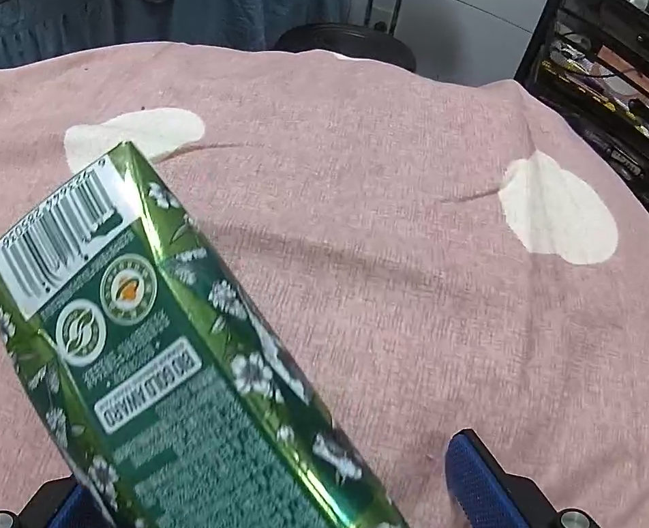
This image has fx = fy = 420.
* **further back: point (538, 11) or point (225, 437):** Point (538, 11).
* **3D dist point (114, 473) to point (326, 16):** 115 cm.
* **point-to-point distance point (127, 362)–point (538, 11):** 122 cm.
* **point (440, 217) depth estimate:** 15 cm.
